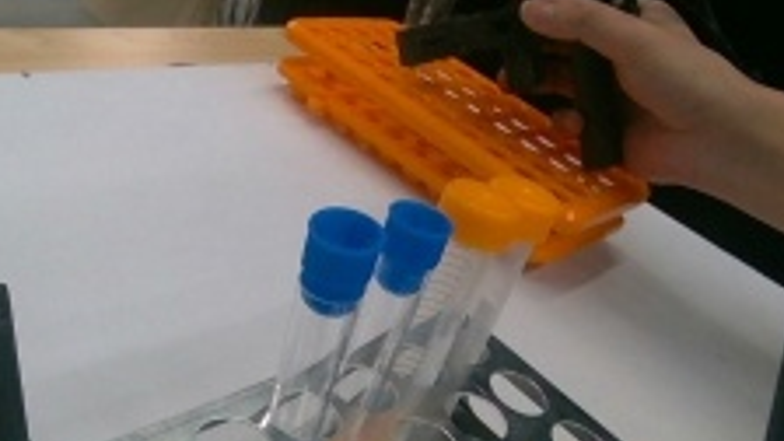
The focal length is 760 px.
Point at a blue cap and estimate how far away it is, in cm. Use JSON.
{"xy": [421, 229], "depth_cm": 18.4}
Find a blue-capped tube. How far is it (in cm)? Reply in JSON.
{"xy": [344, 236], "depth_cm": 16.2}
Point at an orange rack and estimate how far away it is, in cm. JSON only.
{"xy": [435, 120], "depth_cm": 46.1}
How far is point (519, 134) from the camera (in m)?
0.491
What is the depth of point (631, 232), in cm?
54.5
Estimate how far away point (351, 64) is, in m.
0.492
